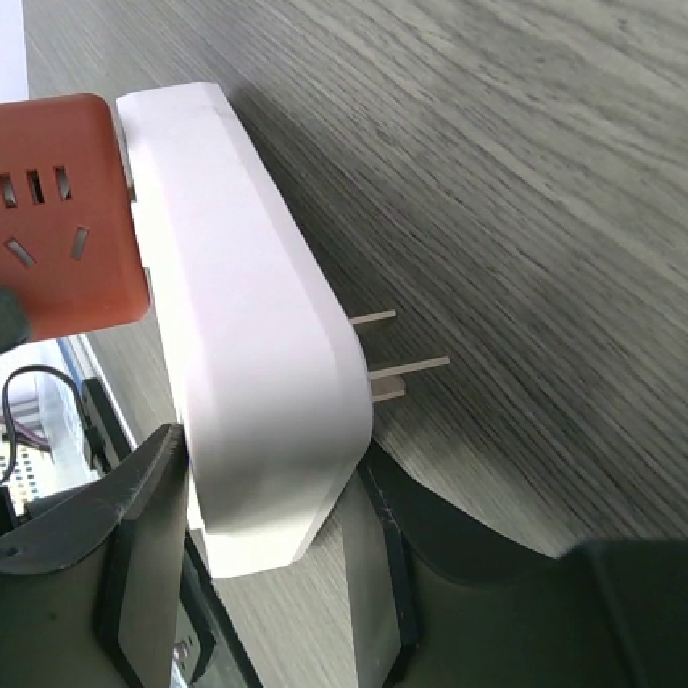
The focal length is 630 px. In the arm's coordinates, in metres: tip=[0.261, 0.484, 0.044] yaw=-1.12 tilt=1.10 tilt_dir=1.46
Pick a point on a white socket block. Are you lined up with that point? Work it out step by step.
White socket block: at (245, 300)
Spot straight below the gripper: (368, 411)
Offset right in the image ~ 0.017 m (measured in the arm's xy plane; from this camera angle, the point appears left of the landing spot)
Offset up in the image ~ 0.040 m
Image right, in the arm's axes = (cos(yaw), sin(yaw)) = (cos(-1.12), sin(-1.12)) = (0.436, -0.900)
Image up, in the arm's axes = (-sin(yaw), cos(yaw)) = (0.900, 0.436)
Move = offset right * image right + offset up * image up = 0.017 * (0.436, -0.900) + 0.040 * (0.900, 0.436) = (0.043, 0.002) m
New position = tip + move = (0.261, 0.484) + (0.043, 0.002) = (0.304, 0.486) m
Distance to move = sqrt(0.043**2 + 0.002**2) = 0.043 m
Lined up (within 0.02 m)? 0.043 >= 0.02, so no
